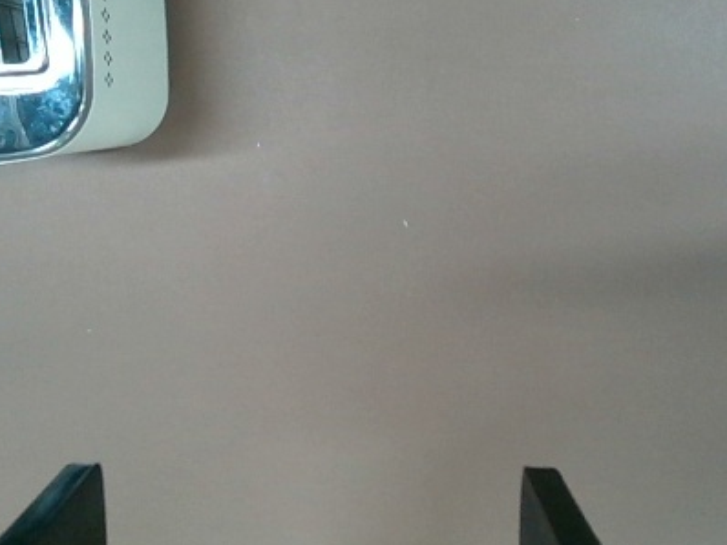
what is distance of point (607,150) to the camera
58.0 centimeters

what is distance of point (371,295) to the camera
61.3 centimeters

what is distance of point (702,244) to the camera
59.4 centimeters

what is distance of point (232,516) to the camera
66.3 centimeters

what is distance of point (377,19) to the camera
56.3 centimeters

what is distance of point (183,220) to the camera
60.4 centimeters

